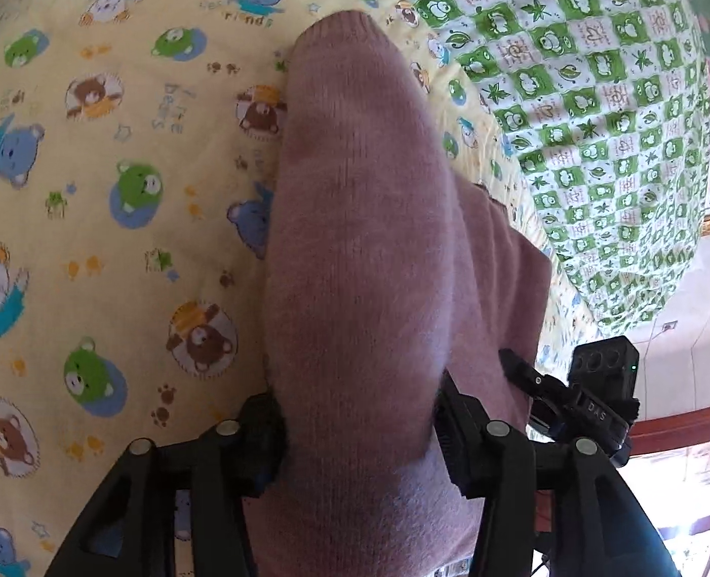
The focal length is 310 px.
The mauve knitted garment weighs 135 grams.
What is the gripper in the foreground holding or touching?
The gripper's black fingers are touching a mauve knitted garment.

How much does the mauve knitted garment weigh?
The mauve knitted garment weighs 135 grams.

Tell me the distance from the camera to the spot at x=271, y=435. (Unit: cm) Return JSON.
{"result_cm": 7.8}

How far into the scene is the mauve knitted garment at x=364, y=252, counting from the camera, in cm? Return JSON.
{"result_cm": 8.7}

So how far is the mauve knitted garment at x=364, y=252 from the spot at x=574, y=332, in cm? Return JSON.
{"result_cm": 66.4}

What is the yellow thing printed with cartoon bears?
A patterned sheet of fabric

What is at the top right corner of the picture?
Green and white patterned fabric

